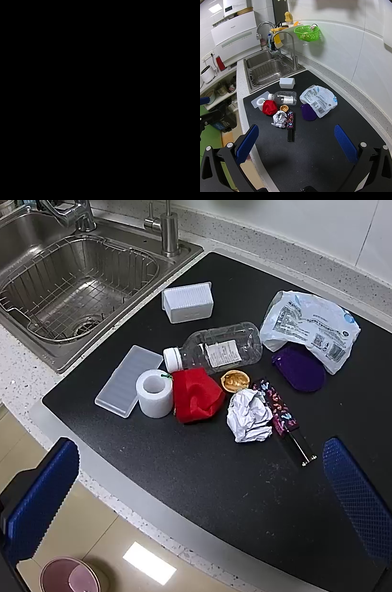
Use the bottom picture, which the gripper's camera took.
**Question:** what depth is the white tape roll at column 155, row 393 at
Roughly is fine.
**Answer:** About 0.35 m from the camera.

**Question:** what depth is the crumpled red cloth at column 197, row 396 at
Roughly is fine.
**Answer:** About 0.34 m from the camera.

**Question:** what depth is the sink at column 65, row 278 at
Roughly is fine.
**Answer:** About 0.69 m from the camera.

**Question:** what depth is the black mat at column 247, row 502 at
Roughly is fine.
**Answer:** About 0.30 m from the camera.

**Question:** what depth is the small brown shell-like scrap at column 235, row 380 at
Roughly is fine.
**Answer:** About 0.39 m from the camera.

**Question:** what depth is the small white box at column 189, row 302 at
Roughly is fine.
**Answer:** About 0.44 m from the camera.

